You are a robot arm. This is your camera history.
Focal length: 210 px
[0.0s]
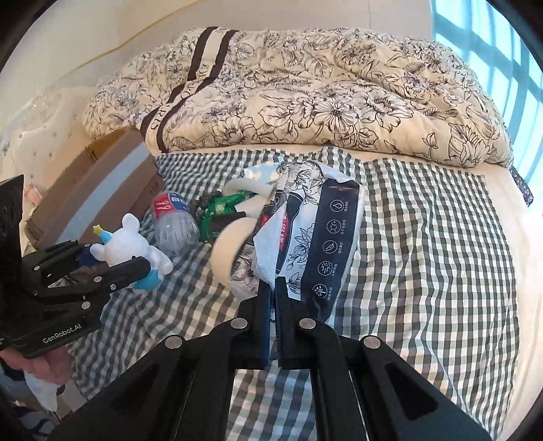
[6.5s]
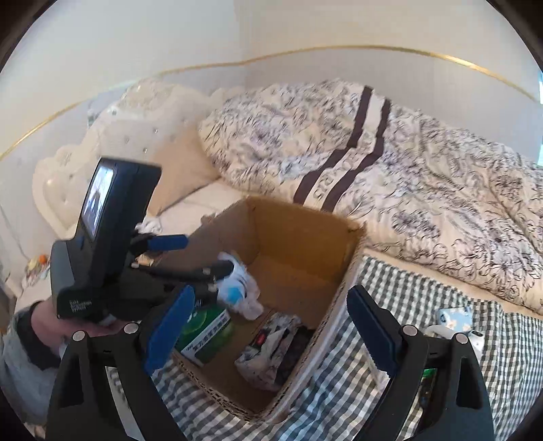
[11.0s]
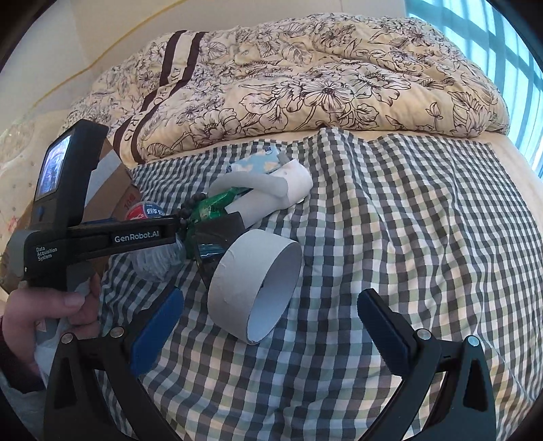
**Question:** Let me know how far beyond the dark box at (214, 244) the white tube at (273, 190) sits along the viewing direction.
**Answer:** 4.3 cm.

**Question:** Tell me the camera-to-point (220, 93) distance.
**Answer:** 38.5 cm or so.

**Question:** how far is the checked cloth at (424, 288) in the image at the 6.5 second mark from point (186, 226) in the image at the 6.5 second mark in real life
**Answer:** They're about 63.0 cm apart.

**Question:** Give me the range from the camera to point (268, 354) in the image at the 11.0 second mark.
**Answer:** Around 14.7 cm.

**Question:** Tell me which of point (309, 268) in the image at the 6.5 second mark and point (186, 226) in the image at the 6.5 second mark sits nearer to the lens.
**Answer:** It looks like point (309, 268) in the image at the 6.5 second mark is nearer.

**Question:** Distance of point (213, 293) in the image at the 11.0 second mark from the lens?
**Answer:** Its depth is about 11.7 cm.

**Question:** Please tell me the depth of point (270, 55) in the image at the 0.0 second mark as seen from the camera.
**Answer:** Roughly 54.7 cm.

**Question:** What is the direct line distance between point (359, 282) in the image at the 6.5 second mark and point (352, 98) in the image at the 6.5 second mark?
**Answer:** They're about 63.9 cm apart.

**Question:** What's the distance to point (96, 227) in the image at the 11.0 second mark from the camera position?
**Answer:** It's 9.7 cm away.

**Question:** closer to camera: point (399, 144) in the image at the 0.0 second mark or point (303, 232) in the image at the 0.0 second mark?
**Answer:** The closer one is point (303, 232) in the image at the 0.0 second mark.

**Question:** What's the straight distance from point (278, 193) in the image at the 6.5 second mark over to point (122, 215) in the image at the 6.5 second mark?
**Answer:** It comes to 50.1 cm.

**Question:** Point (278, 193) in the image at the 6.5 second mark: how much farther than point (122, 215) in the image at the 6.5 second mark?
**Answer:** Roughly 48.1 cm farther from the camera.

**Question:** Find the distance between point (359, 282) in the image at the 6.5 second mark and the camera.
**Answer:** The camera is 37.5 cm from point (359, 282) in the image at the 6.5 second mark.

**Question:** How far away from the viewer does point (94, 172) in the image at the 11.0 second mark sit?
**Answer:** Approximately 21.5 cm.

